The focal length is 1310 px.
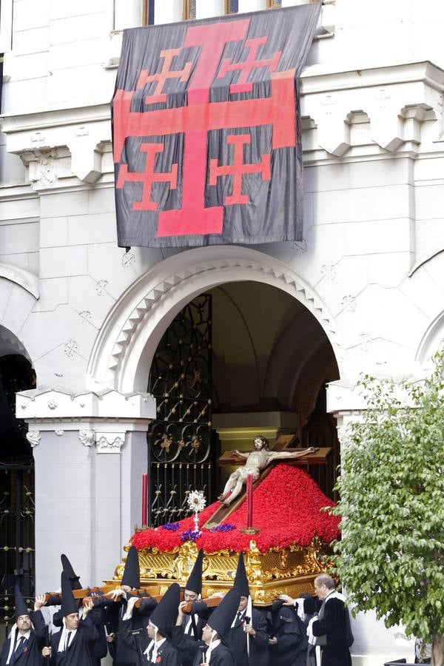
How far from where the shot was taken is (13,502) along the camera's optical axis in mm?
20047

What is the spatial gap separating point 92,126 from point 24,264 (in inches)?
89.9

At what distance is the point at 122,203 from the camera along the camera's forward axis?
1647 centimetres

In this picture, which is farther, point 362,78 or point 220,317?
point 220,317

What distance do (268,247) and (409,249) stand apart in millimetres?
1829

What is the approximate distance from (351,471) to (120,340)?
5.37 metres

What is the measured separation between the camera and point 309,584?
51.3 feet

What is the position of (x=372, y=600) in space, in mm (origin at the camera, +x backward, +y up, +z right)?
(-12055, -2461, 1385)

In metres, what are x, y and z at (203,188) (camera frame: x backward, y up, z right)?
(-16.11, 1.78, -0.22)

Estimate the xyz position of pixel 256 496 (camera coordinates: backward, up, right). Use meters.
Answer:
(-16.58, -2.07, 0.44)

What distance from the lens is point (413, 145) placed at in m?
15.4

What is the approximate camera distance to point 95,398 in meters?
16.9

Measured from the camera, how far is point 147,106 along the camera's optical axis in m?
16.5

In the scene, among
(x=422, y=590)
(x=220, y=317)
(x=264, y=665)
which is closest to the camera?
(x=422, y=590)

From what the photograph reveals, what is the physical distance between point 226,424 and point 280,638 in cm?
748

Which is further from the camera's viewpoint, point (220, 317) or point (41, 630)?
point (220, 317)

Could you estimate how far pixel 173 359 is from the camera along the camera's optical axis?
59.9 ft

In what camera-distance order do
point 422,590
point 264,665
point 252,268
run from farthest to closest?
point 252,268 > point 264,665 > point 422,590

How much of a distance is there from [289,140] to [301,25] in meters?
1.51

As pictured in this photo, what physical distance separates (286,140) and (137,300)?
2.97 m

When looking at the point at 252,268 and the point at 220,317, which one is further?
the point at 220,317

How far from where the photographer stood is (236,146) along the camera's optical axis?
1597cm

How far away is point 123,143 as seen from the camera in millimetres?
16500
